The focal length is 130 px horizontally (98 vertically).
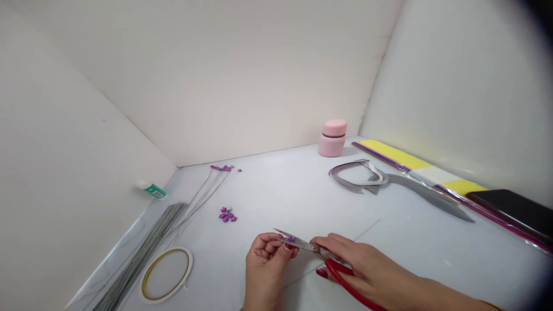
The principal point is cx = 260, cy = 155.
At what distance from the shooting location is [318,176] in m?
0.416

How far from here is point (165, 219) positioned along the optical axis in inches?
14.06

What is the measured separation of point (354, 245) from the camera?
203 millimetres

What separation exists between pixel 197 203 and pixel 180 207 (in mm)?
50

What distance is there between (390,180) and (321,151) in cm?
21.7

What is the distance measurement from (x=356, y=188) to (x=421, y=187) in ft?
0.560

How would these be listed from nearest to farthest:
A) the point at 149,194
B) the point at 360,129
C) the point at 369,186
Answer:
the point at 369,186, the point at 149,194, the point at 360,129

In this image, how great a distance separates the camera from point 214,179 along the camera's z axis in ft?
1.567

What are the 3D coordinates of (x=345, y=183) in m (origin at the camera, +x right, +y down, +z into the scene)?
(0.234, 0.101, 0.370)

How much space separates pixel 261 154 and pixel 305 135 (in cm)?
23.3

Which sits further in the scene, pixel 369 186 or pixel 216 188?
pixel 216 188

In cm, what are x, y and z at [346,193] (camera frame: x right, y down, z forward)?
(22.3, 13.1, 34.9)

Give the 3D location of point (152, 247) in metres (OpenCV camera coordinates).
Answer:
(-0.238, 0.270, 0.297)

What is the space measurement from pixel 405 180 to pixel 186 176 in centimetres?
69.2

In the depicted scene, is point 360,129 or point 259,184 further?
point 360,129

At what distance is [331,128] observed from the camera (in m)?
0.429

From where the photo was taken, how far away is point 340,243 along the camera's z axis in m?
0.207

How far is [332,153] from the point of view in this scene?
49.1cm

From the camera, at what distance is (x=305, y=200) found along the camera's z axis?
0.348m

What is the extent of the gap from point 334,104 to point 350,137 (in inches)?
8.27

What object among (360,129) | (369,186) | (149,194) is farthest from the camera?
(360,129)

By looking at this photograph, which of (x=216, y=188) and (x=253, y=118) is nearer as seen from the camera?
(x=216, y=188)

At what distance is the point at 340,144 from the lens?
473 millimetres
